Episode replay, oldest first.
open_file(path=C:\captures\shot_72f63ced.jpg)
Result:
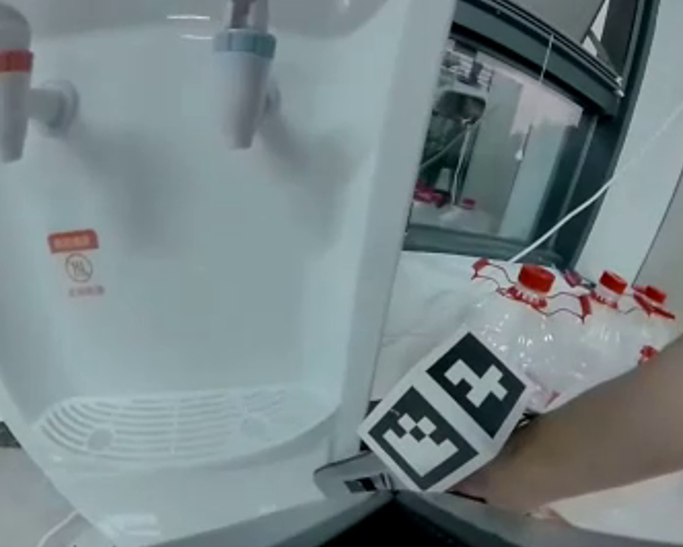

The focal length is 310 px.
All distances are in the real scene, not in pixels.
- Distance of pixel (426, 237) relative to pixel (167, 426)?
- 90.5 cm
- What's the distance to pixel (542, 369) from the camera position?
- 49.8 cm
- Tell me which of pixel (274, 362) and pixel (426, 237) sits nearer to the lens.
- pixel (274, 362)
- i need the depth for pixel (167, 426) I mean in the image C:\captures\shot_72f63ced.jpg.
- 20.0 cm
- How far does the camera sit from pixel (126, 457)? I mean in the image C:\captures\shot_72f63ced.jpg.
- 17.5 cm
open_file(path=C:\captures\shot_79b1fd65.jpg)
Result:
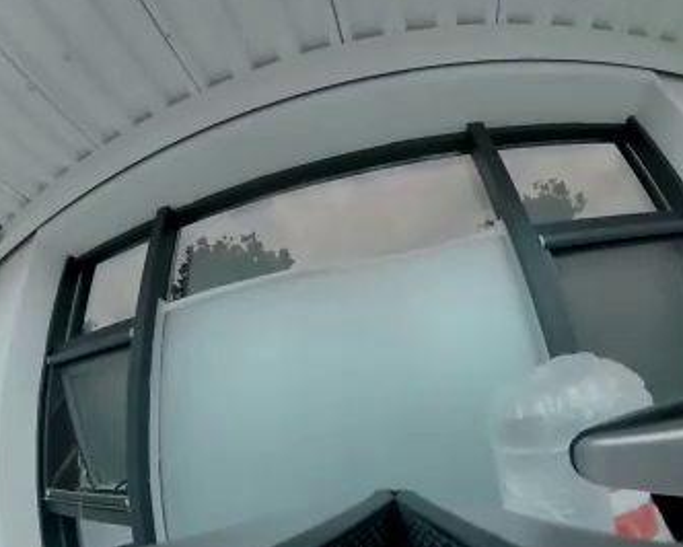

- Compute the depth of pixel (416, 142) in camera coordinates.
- 151.4 cm
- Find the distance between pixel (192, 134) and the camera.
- 148.8 cm
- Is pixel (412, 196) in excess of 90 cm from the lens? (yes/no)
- yes
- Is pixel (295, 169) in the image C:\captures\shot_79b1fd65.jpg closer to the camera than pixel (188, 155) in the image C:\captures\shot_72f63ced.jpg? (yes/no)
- no
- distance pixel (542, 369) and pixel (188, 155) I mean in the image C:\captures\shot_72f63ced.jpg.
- 62.2 cm
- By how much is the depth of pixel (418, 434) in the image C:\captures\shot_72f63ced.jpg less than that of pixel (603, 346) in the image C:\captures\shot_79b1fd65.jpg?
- 72.1 cm
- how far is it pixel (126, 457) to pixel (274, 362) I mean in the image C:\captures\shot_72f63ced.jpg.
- 12.8 cm
